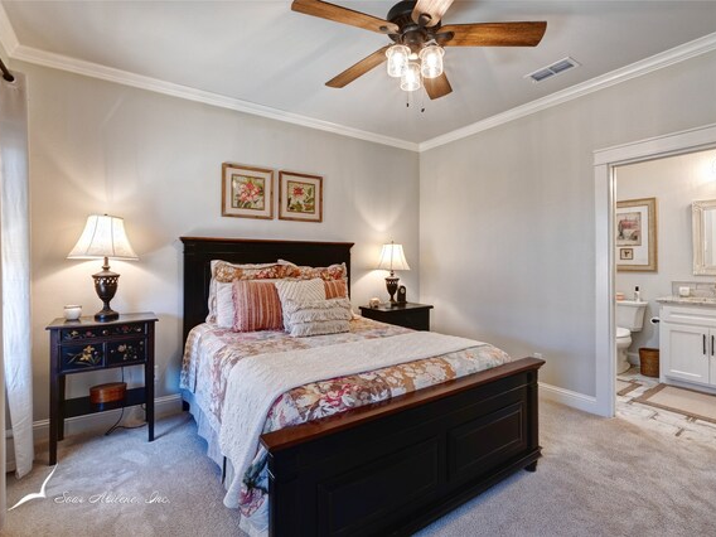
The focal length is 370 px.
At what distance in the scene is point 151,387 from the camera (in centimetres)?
270

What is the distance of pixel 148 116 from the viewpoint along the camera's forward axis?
3.12 metres

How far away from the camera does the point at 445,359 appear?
6.76 ft

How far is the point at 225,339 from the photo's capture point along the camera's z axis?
8.25 feet

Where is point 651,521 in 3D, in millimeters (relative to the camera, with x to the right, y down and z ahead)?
(1452, 1251, 1822)

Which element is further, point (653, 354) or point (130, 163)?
point (653, 354)

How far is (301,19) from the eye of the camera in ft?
7.53

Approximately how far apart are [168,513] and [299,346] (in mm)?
1053

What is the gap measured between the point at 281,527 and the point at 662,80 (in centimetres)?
367

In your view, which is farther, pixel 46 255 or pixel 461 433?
pixel 46 255

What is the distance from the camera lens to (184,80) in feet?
10.1

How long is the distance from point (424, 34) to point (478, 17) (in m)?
0.58

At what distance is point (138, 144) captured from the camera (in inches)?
122

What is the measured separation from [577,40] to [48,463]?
4.40m

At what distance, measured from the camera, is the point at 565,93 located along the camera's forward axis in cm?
321

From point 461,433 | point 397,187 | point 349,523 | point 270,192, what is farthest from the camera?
point 397,187

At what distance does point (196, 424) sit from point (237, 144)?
8.05ft

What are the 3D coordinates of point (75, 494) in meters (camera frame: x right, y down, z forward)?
(-1.55, 1.24, 2.08)

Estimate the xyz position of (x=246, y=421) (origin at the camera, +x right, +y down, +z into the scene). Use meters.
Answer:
(-0.48, 0.66, 1.63)

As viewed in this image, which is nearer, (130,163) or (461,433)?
(461,433)

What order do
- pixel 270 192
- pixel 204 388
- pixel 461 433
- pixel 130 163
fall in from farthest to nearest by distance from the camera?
pixel 270 192 > pixel 130 163 > pixel 204 388 > pixel 461 433

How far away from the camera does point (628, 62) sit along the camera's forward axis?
108 inches

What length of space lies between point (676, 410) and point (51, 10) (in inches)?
213
